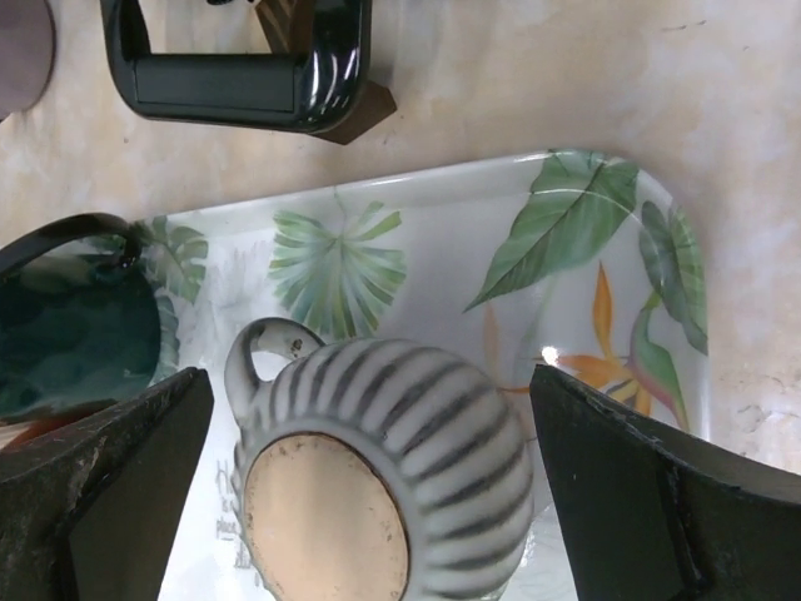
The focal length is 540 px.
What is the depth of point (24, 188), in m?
0.365
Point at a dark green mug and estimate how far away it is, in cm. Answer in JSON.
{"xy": [31, 322], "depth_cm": 24.2}
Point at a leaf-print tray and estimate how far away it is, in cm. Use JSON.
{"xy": [518, 259], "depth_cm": 20.0}
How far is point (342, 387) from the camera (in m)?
0.158
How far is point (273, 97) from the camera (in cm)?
19.7
